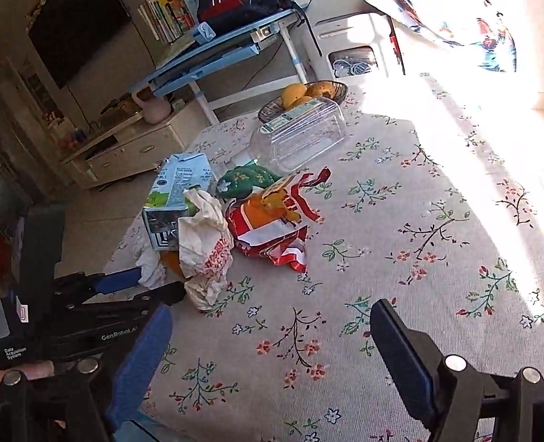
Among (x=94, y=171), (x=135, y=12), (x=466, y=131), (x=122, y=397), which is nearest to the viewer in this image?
(x=122, y=397)

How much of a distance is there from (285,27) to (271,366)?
122.3cm

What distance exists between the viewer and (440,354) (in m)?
0.073

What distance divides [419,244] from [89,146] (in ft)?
7.549

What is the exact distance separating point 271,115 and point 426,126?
10.03 inches

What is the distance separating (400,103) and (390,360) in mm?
362

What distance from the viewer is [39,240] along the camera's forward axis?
138 mm

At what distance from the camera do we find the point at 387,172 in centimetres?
26.6

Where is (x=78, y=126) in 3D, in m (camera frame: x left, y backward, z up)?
(1.886, -2.304, 0.937)

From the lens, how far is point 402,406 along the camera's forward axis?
120 mm

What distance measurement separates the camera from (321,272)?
0.216 meters

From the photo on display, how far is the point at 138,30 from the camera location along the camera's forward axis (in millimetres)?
1410

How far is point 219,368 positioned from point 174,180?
187 millimetres

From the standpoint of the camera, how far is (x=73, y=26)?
1383 millimetres

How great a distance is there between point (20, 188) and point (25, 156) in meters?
0.485

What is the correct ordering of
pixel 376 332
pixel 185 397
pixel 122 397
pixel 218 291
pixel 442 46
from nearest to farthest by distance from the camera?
pixel 122 397 < pixel 376 332 < pixel 185 397 < pixel 218 291 < pixel 442 46

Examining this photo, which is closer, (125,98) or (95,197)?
(125,98)

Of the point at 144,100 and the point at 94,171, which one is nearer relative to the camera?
the point at 144,100

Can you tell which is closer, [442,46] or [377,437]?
[377,437]

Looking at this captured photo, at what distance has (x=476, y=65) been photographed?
2.559 ft

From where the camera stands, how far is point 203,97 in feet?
4.796

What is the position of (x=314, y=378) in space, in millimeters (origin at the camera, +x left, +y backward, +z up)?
(-25, -155, -94)

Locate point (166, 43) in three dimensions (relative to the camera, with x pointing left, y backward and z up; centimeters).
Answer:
(54.6, -124.9, 92.8)
